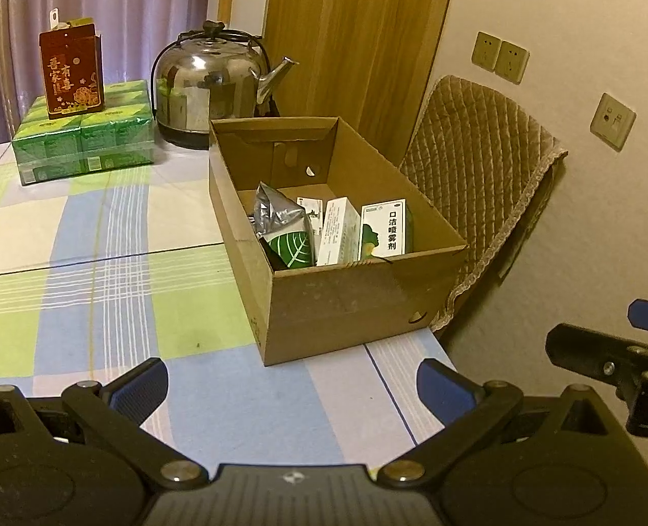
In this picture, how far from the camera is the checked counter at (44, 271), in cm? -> 40.1
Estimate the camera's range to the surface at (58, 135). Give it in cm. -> 49.6
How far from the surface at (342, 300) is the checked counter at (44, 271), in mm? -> 385
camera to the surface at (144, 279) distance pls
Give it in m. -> 0.430
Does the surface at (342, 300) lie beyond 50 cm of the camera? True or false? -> False.
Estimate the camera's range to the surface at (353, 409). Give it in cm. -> 35.5
